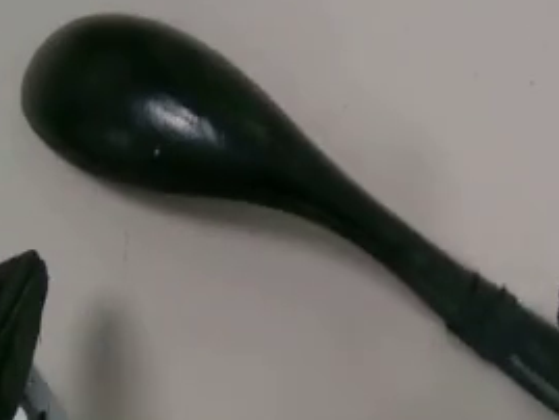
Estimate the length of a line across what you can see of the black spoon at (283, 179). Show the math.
Actual span: about 12.2 cm
Opposite edges: (38, 51), (515, 300)
Span in pixels = sqrt((515 - 38)^2 + (300 - 51)^2) = 538 px
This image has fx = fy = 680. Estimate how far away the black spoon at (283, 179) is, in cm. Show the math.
Depth = focal length * actual span / span in pixels = 680 * 12.2 / 538 = 15.4 cm
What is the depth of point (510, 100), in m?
0.17
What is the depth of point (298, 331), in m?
0.16
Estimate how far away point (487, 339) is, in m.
0.16
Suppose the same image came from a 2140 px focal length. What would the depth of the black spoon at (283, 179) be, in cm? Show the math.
Depth = focal length * actual span / span in pixels = 2140 * 12.2 / 538 = 48.5 cm
